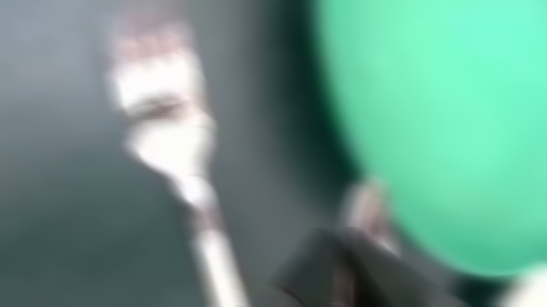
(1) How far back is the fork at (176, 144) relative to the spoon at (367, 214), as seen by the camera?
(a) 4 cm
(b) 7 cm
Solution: b
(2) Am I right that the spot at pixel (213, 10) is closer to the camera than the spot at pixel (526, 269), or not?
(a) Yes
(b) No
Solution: a
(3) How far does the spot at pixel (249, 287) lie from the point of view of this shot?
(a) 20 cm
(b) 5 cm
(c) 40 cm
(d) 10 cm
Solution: a
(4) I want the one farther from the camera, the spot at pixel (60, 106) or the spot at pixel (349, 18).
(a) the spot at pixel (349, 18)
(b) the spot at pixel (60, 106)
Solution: a
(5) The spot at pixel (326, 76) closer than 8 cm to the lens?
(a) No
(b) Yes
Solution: a
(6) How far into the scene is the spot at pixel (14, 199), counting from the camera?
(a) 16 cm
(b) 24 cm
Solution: a
